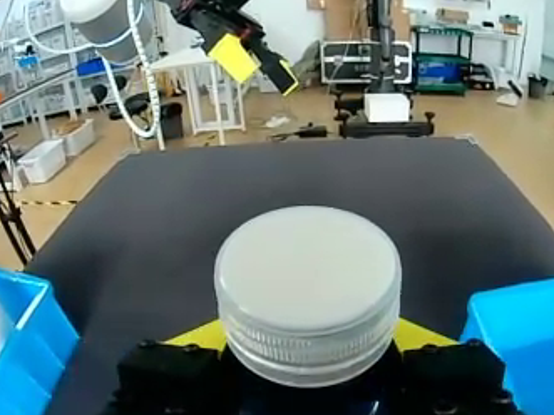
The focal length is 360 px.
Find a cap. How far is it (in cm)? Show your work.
Location: (308, 278)
Endpoints: (216, 297), (399, 297)
Size in pixels = 399 − 216 = 183 px
True size ≈ 3.9 cm
Distance from the camera = focal length × true size ÷ size in pixels = 360 × 3.9 ÷ 183 = 7.7 cm
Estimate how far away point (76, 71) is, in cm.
339.8
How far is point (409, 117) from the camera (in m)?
2.532
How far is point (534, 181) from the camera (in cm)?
204.3
